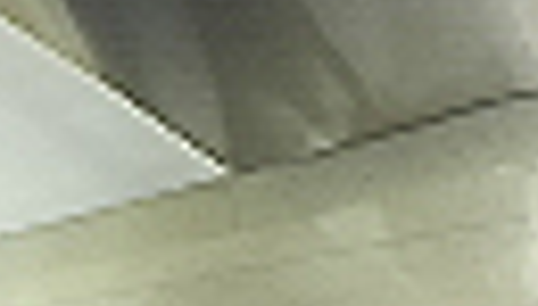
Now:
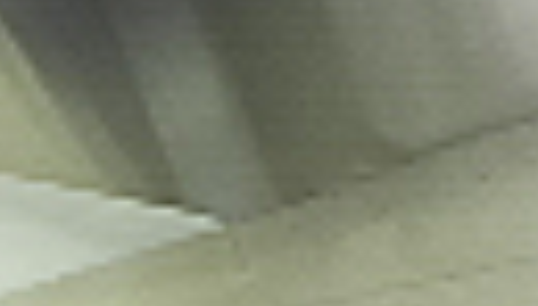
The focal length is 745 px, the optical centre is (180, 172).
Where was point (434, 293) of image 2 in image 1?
[402, 251]
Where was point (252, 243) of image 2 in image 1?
[249, 204]
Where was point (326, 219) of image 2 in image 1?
[318, 186]
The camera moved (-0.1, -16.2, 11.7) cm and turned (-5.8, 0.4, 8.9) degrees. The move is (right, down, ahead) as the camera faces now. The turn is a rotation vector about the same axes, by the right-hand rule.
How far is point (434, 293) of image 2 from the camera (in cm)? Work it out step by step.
Same point in image 1: (402, 251)
Lens distortion: small
With the camera's turn undone = (402, 251) rotated by (5.8, -0.4, -8.9) degrees = (399, 141)
Shift in y = 141 − 293 = -152 px
Pixels from centre = 141 − 172 = -31 px
Depth = (focal length × move down − pixels from centre × move ahead) ÷ shift = (745 × (-16.2) − (-31) × 11.7) ÷ (-152) = (-12069 − (-362.7)) ÷ (-152) = -11706.3 ÷ (-152) = 77.0 cm
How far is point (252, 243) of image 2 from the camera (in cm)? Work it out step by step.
Same point in image 1: (249, 204)
Lens distortion: small
With the camera's turn undone = (249, 204) rotated by (5.8, -0.4, -8.9) degrees = (242, 118)
Shift in y = 118 − 243 = -125 px
Pixels from centre = 118 − 172 = -54 px
Depth = (focal length × move down − pixels from centre × move ahead) ÷ shift = (745 × (-16.2) − (-54) × 11.7) ÷ (-125) = (-12069 − (-631.8)) ÷ (-125) = -11437.2 ÷ (-125) = 91.5 cm
